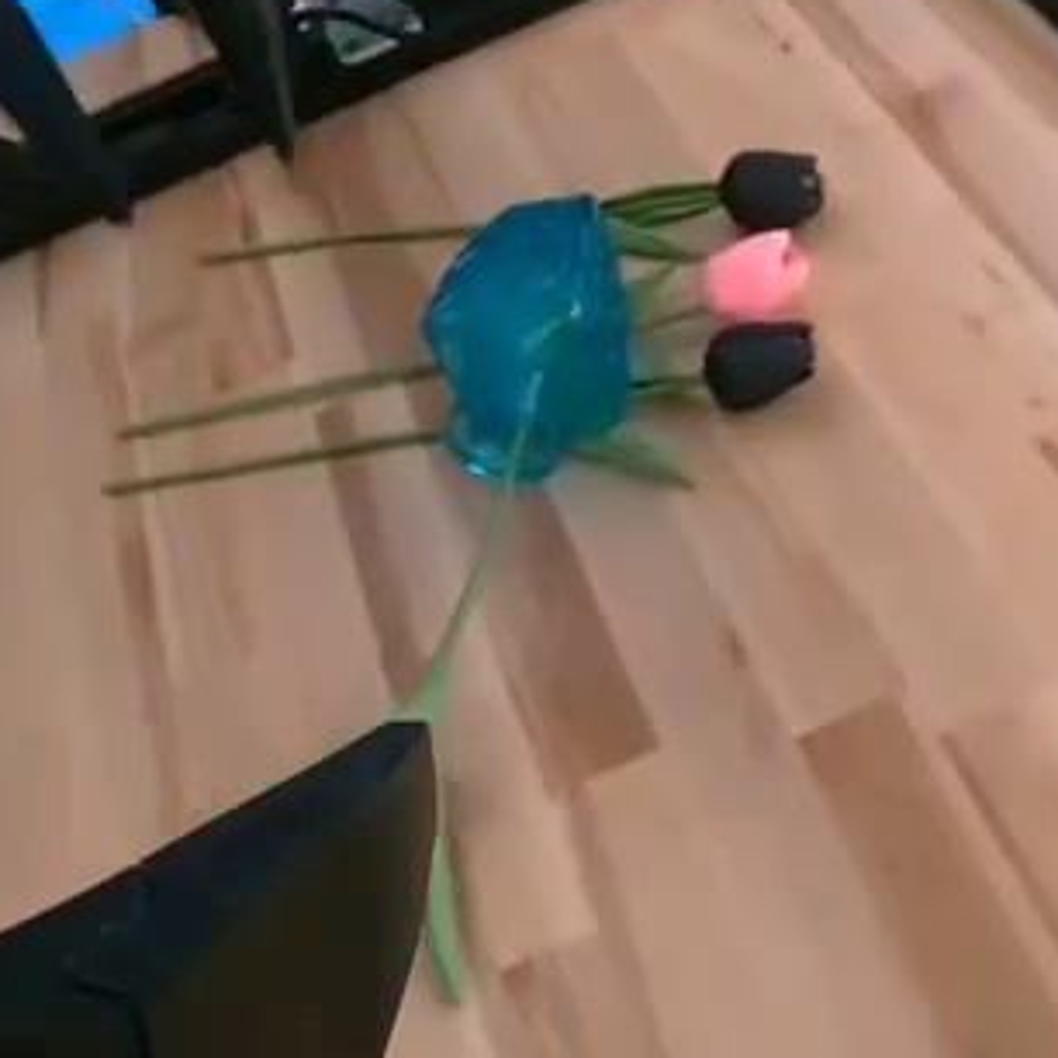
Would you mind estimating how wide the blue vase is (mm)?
75

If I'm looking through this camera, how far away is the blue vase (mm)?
423

